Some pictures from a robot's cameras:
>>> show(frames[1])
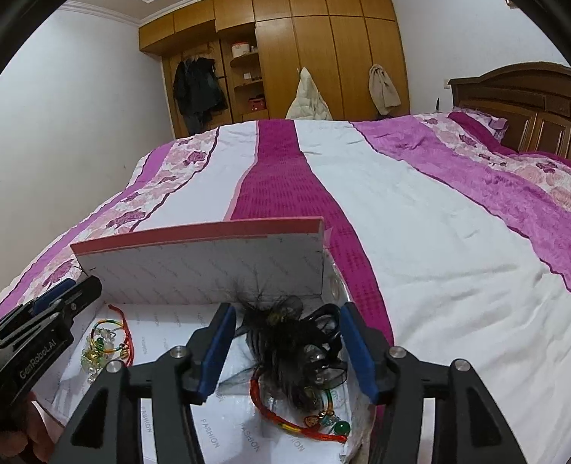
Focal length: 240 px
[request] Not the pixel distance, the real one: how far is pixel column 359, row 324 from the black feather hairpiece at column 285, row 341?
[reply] 55 mm
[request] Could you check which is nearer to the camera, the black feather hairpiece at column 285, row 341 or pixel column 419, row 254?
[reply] The black feather hairpiece at column 285, row 341
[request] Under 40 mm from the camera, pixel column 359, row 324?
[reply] No
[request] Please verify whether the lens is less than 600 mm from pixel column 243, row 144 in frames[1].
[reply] No
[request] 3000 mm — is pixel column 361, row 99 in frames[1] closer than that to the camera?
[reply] Yes
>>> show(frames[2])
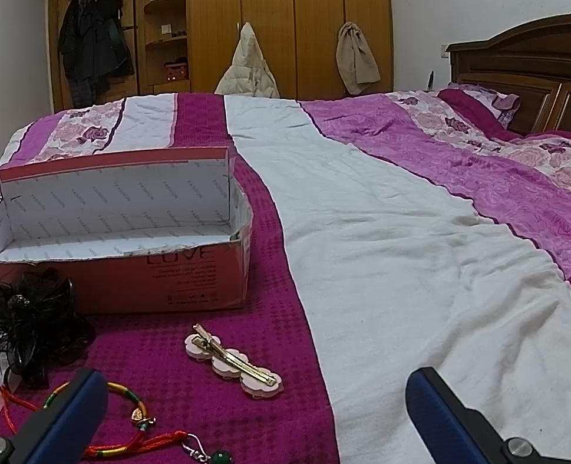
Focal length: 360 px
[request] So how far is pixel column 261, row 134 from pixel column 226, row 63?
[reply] 1699 mm
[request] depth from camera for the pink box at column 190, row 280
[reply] 230 mm
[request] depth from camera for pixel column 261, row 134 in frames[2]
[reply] 1086 mm
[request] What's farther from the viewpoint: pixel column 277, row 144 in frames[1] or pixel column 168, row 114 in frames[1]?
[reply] Pixel column 168, row 114 in frames[1]
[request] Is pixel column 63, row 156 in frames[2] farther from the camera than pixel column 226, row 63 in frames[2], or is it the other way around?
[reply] Pixel column 226, row 63 in frames[2]
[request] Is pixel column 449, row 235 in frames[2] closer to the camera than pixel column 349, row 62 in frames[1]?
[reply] Yes
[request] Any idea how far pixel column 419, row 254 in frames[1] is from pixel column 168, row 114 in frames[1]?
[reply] 3405 mm
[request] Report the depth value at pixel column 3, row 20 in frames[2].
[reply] 1749 mm
